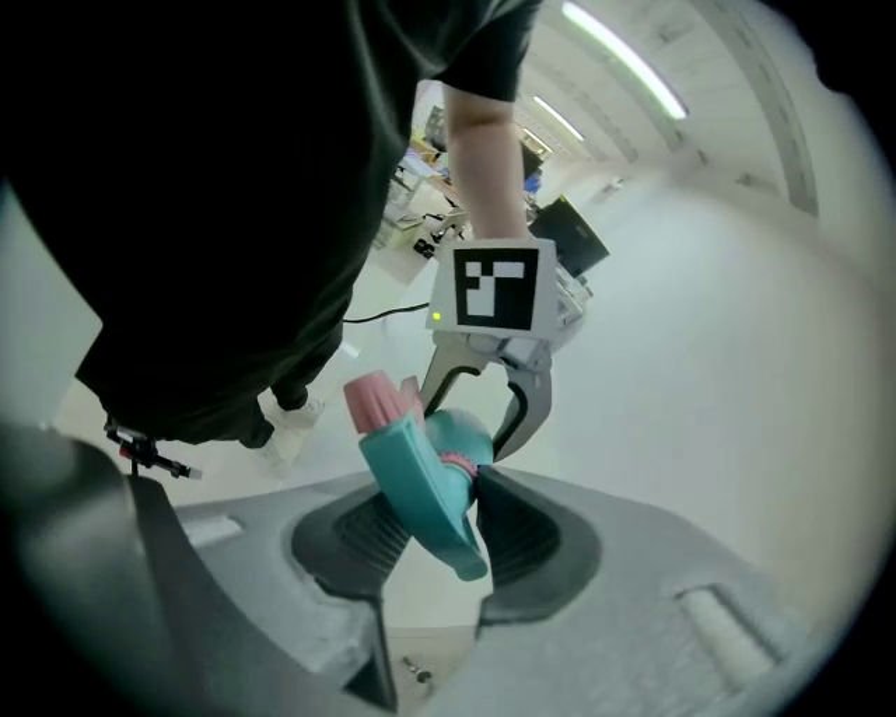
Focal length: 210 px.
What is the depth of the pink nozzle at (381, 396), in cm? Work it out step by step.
Actual size ~ 1.6 cm
Endpoints: (376, 371), (388, 423)
Apparent size = sqrt((388 - 376)**2 + (423 - 371)**2) = 53 px
Depth = focal length * actual size / apparent size = 210 * 1.6 / 53 = 6.3 cm
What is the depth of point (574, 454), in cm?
111.6
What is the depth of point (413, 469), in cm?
6.2
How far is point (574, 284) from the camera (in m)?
1.524
